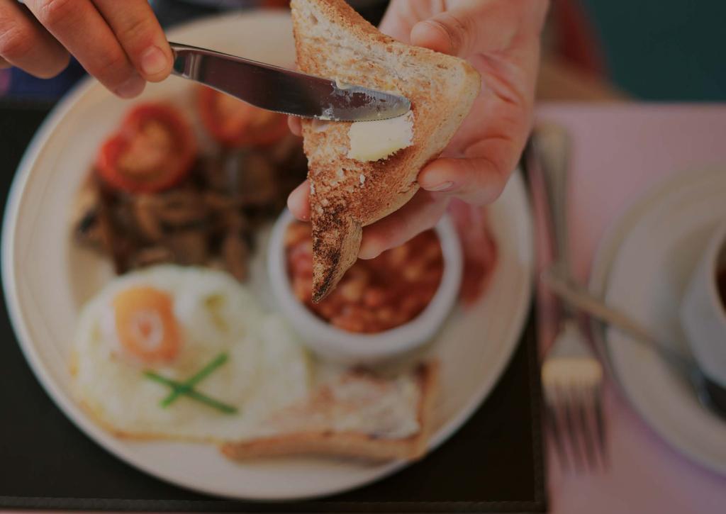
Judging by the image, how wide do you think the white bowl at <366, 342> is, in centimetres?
Close to 8.8cm.
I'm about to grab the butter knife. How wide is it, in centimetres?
Maybe 1.8cm.
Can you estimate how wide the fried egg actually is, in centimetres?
About 12.3cm.
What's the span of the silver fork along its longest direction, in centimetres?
Approximately 17.6cm.
